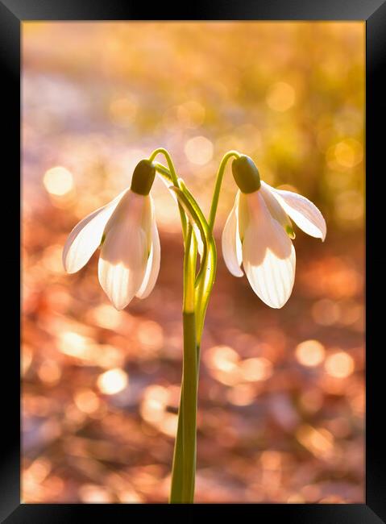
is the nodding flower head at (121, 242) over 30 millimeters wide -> no
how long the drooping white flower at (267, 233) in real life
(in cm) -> 2.9 centimeters
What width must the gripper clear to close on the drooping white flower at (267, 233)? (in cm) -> 2.0 centimeters
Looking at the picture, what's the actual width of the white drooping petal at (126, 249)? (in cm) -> 0.9 centimeters
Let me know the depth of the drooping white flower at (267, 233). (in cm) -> 15.2 centimeters
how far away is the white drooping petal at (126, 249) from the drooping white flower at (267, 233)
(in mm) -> 27 millimeters
